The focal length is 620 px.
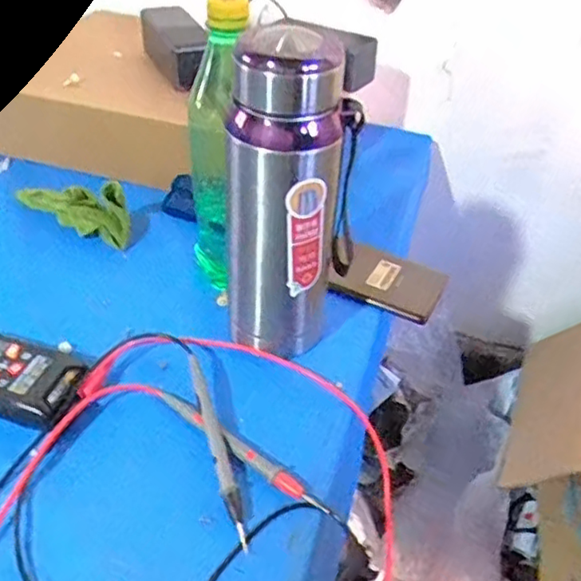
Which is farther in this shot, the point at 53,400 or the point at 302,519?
the point at 53,400

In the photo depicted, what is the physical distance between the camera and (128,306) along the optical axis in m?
0.534

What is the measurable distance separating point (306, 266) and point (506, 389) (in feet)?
2.197

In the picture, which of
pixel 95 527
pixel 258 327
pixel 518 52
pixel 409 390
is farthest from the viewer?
pixel 409 390

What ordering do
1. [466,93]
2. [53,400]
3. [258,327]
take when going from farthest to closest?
[466,93] > [258,327] > [53,400]

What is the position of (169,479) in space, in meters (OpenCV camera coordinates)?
(-0.080, 0.124, 0.407)

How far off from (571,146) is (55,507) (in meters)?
0.680

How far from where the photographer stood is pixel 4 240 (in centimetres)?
59.5

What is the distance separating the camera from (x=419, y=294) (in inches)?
21.99

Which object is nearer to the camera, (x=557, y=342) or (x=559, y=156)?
(x=559, y=156)

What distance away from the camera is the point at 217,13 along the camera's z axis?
42.1 centimetres

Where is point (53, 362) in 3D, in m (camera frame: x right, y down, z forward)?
(-0.173, 0.052, 0.449)

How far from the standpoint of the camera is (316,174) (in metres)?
0.405

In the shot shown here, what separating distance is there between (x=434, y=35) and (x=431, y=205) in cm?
27.5

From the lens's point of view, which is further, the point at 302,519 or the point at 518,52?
the point at 518,52

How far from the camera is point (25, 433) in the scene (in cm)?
42.7

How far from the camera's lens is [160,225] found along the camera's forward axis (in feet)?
2.017

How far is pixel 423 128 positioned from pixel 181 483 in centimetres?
70.9

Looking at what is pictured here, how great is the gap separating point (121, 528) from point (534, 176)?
2.309 feet

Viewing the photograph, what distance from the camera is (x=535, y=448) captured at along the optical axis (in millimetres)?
989

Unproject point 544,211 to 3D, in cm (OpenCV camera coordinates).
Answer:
(37.6, -11.7, 91.4)

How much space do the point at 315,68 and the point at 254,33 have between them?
41mm

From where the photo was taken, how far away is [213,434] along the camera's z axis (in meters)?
0.422
